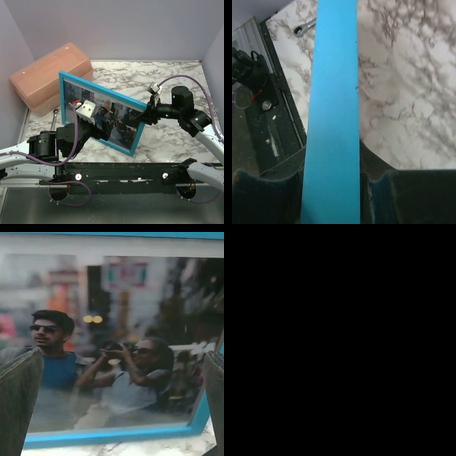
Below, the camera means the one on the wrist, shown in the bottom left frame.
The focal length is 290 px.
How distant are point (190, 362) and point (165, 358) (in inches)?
1.23

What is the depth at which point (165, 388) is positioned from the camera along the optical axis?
1.162 ft

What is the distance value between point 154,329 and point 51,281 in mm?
108

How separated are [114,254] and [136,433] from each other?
0.279m

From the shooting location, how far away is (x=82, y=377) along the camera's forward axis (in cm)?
32.7

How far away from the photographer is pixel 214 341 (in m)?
0.301

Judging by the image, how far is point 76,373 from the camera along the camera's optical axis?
32.2 cm

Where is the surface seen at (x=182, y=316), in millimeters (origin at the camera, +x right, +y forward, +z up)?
(67, 273, 26)

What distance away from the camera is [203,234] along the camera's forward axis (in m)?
0.210

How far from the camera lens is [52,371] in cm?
31.6

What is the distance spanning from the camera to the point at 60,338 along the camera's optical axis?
28.3cm

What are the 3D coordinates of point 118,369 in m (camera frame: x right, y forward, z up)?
(0.008, 0.322, -0.027)

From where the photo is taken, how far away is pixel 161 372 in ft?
1.087

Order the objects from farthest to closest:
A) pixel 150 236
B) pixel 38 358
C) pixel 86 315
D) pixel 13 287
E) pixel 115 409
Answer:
1. pixel 115 409
2. pixel 86 315
3. pixel 13 287
4. pixel 150 236
5. pixel 38 358

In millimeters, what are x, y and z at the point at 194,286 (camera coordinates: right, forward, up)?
(72, 249, 50)

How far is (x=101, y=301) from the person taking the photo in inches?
10.05

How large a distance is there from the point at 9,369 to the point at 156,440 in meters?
0.371

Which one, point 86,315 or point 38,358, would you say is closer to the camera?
point 38,358

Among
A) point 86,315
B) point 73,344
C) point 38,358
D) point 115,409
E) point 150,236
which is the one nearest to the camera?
point 38,358

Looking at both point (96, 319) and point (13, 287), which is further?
point (96, 319)

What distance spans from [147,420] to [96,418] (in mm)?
69

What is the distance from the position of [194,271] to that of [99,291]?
0.082m

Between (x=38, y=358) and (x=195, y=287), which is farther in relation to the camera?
(x=195, y=287)
